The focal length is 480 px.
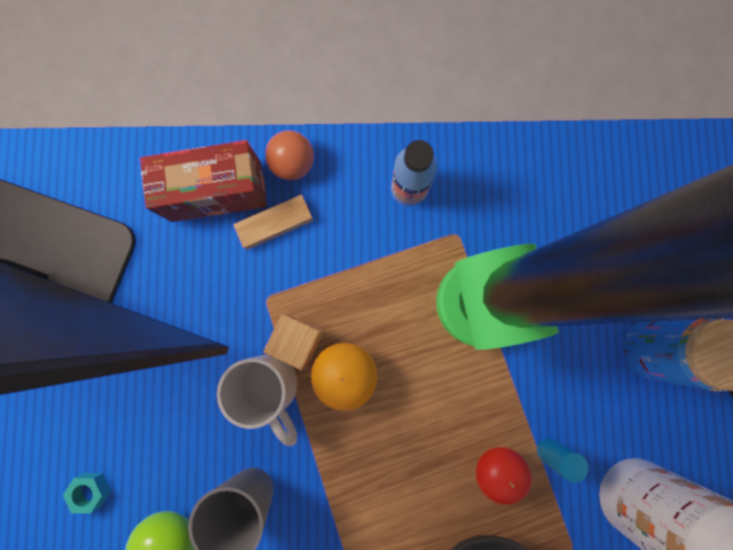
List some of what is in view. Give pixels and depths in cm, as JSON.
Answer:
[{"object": "box", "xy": [203, 181], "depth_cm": 54.1}, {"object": "block", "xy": [273, 222], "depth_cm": 58.9}, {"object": "bottle", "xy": [414, 173], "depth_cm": 50.6}]

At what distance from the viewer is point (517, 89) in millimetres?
1369

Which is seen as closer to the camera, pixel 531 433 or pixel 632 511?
pixel 632 511

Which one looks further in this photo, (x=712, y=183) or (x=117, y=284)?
(x=117, y=284)

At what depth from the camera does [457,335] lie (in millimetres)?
558

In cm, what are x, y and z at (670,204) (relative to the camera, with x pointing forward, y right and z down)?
(21.0, 13.2, -3.1)

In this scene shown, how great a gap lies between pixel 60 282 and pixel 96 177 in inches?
5.50

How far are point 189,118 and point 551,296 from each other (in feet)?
4.27

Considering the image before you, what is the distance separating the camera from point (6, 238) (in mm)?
598

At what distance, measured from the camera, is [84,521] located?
57.0 cm

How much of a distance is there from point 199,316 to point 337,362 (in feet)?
0.63

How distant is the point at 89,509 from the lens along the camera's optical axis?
1.812 feet

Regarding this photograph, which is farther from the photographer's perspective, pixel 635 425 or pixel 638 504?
pixel 635 425

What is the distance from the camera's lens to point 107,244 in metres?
0.60

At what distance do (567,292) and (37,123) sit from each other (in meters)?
1.57

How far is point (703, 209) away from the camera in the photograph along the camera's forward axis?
186mm

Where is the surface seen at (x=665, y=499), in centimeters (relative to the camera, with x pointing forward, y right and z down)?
(46.7, 28.9, 21.6)

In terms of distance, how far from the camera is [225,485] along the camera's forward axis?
1.580 feet
